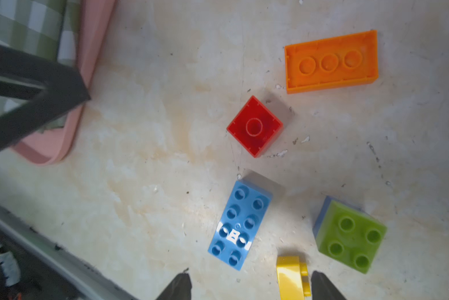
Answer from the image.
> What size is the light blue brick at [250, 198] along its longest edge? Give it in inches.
2.6 inches
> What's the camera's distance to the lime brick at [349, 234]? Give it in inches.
4.8 inches
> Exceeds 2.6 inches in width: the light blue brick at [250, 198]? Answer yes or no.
no
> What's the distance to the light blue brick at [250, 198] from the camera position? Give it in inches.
6.1 inches
